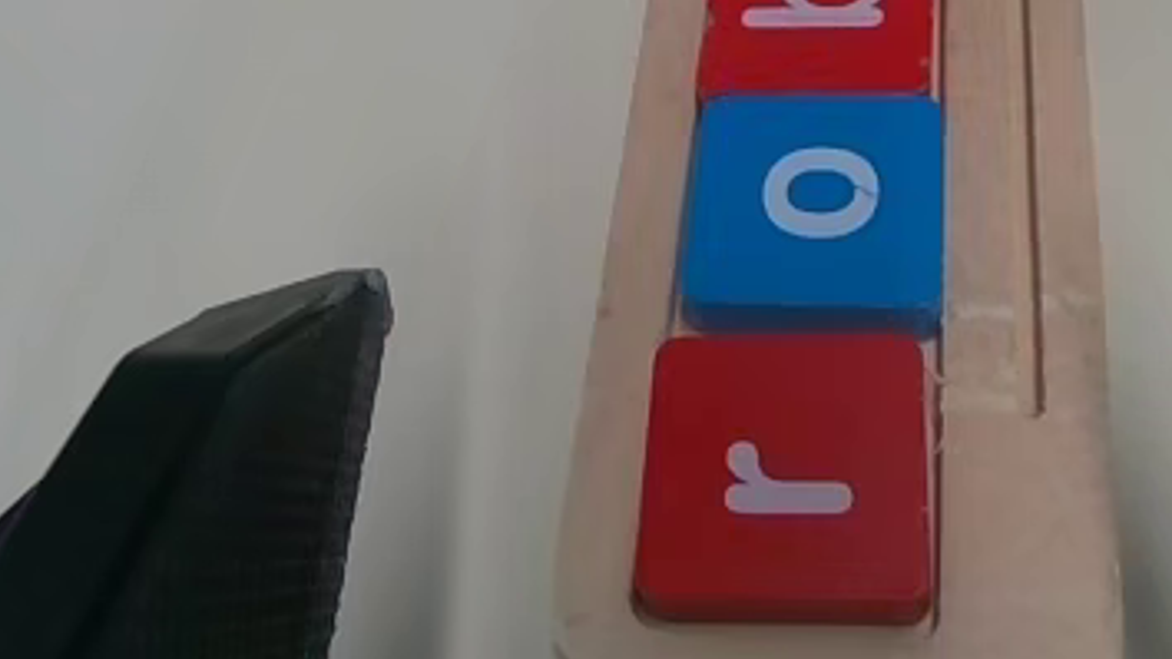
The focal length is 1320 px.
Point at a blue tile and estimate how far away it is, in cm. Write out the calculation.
Position in the image: (812, 220)
Edges: (690, 215), (941, 215)
Apparent span = 941 - 690 = 251 px
Physical span: about 2.7 cm
Depth = focal length * physical span / apparent span = 1320 * 2.7 / 251 = 14.2 cm
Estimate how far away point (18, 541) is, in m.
0.065
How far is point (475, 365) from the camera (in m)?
0.150
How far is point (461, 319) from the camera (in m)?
0.154
